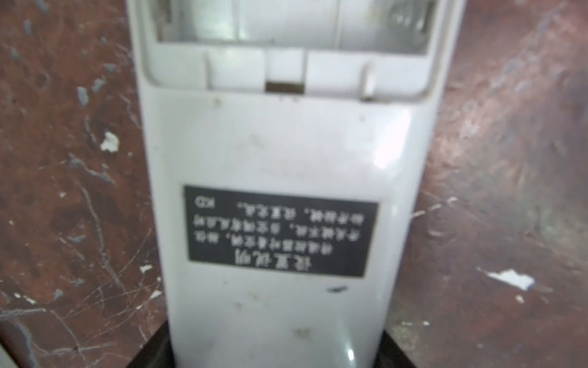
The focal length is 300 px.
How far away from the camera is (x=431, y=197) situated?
0.076 m

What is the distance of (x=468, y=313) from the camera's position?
92 millimetres

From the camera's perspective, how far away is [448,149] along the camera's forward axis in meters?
0.070

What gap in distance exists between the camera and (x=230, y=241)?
61 mm

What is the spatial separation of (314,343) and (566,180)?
2.61 inches

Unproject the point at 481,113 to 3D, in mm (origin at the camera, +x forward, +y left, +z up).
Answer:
(65, -40, 14)

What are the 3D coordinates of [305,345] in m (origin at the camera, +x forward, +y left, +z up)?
(0.073, -0.002, -0.036)

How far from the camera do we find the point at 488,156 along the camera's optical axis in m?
0.069

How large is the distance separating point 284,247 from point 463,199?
4.5 centimetres

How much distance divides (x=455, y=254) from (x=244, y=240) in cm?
5.7

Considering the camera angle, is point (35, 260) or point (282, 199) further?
point (35, 260)

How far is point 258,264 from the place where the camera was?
0.064 metres

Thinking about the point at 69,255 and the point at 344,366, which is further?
the point at 69,255

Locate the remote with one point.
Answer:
[277, 160]

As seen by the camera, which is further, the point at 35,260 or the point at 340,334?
the point at 35,260

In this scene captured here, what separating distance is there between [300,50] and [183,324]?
0.212ft

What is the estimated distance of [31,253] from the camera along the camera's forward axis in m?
0.102

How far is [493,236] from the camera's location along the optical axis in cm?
7.9
